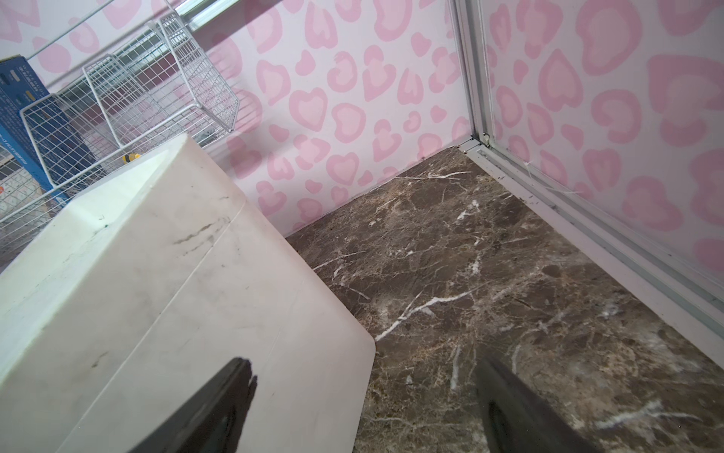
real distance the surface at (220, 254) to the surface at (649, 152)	0.42 m
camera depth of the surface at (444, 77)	0.49 m
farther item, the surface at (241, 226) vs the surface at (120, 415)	the surface at (241, 226)
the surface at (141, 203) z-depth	0.13 m
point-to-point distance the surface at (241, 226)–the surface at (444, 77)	0.48 m
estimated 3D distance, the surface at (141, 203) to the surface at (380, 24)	0.45 m
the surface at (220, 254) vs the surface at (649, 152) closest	the surface at (220, 254)
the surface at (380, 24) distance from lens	0.43 m
